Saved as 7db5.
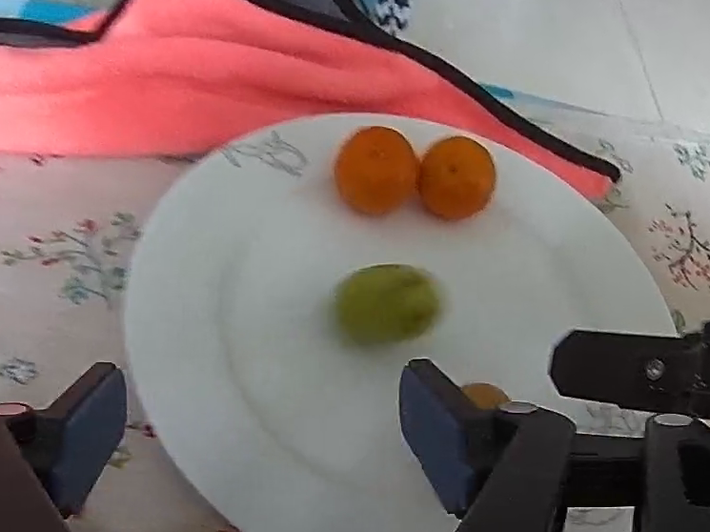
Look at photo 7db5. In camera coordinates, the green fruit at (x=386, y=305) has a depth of 22.9 centimetres.
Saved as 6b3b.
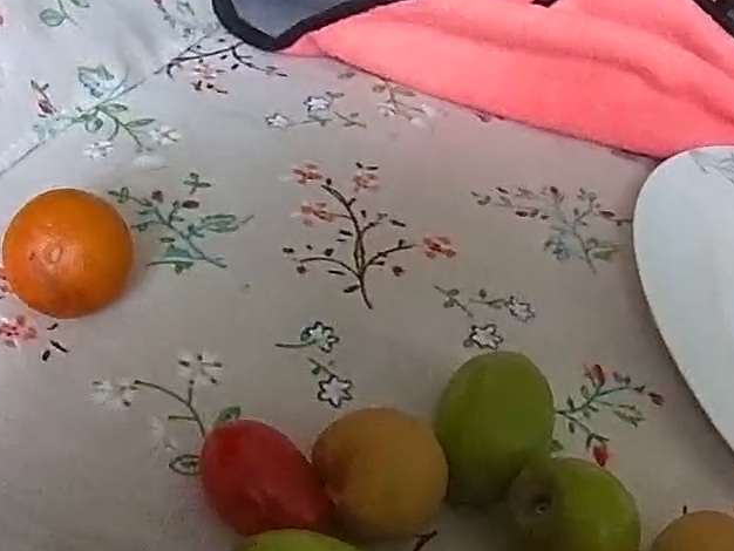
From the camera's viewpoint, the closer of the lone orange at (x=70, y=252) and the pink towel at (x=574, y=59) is the lone orange.
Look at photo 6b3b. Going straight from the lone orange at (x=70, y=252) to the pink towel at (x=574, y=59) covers 21.3 centimetres.
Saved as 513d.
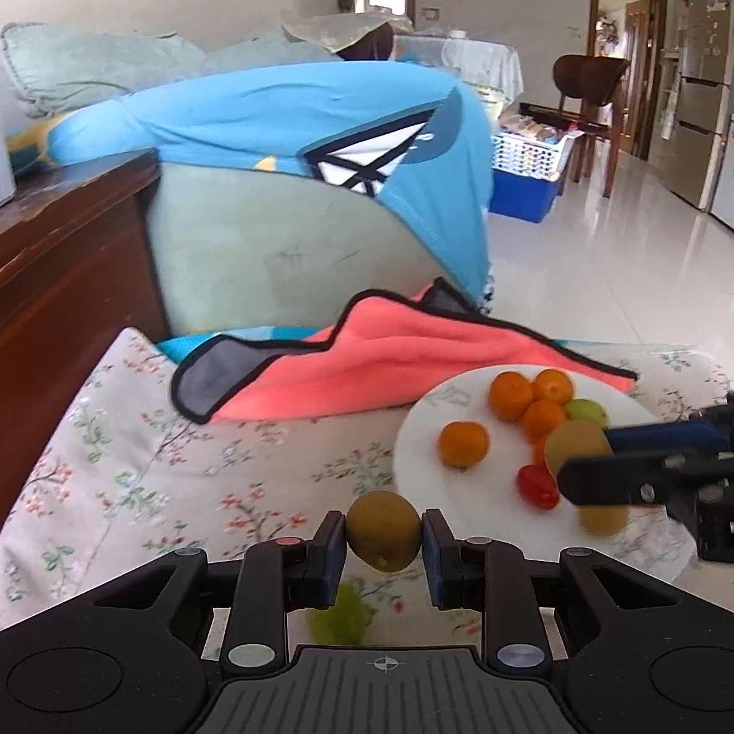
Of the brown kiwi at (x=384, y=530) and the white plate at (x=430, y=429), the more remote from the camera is the white plate.
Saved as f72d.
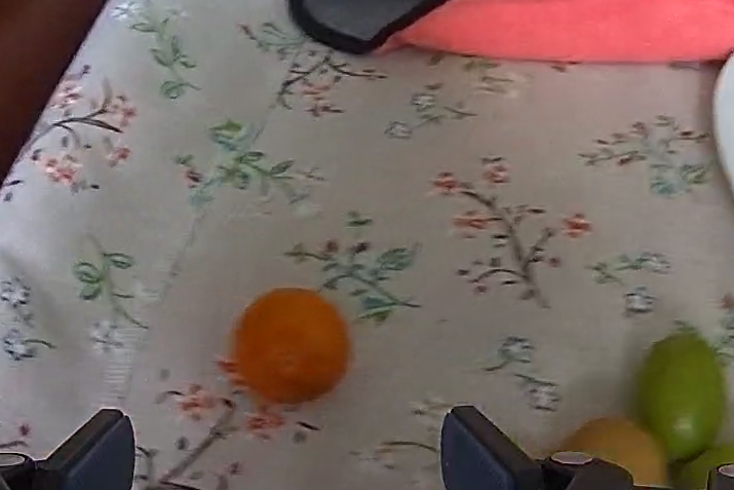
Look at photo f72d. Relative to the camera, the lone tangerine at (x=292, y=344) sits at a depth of 19.6 centimetres.
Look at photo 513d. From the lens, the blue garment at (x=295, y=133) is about 31.3 centimetres away.
